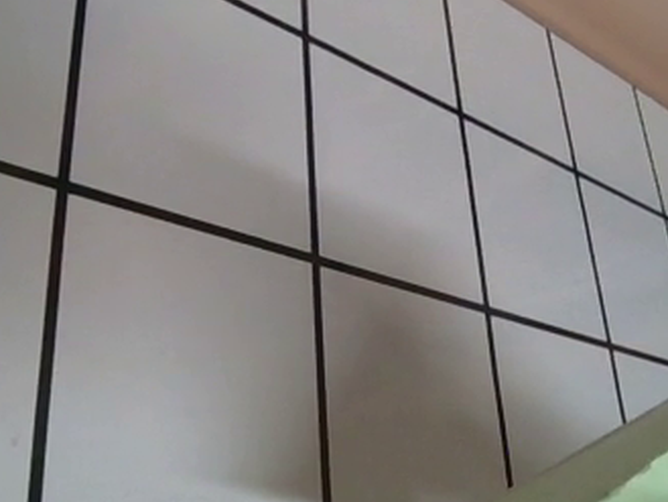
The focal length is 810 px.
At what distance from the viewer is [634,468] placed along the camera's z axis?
19.7cm

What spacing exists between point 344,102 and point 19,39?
0.465 ft

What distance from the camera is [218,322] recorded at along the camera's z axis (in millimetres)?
255

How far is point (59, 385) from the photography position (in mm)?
211

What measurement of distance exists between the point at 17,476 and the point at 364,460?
124 millimetres

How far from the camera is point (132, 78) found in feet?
0.861

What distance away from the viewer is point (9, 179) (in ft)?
0.721

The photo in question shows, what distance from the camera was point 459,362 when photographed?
0.334 meters

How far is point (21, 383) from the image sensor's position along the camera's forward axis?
204 mm

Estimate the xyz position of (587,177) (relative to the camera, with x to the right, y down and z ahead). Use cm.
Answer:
(14.3, -4.2, 47.1)

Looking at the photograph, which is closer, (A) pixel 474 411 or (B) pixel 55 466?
(B) pixel 55 466

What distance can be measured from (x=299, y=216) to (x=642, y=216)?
0.941 ft

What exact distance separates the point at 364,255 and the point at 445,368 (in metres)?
0.057

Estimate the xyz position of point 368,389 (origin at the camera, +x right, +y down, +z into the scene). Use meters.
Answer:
(0.012, 0.049, 0.292)

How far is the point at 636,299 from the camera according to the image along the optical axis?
461mm

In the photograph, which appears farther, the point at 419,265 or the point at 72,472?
the point at 419,265

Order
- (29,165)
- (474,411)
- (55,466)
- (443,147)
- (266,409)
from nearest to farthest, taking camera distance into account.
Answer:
(55,466) < (29,165) < (266,409) < (474,411) < (443,147)

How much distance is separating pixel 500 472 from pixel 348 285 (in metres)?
0.101

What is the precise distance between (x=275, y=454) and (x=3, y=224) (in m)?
0.109

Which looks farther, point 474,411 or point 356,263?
point 474,411

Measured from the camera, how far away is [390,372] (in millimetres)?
304

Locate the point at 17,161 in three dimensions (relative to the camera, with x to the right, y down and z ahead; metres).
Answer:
(-0.091, -0.026, 0.223)

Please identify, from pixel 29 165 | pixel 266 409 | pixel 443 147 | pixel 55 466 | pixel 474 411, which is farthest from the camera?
pixel 443 147
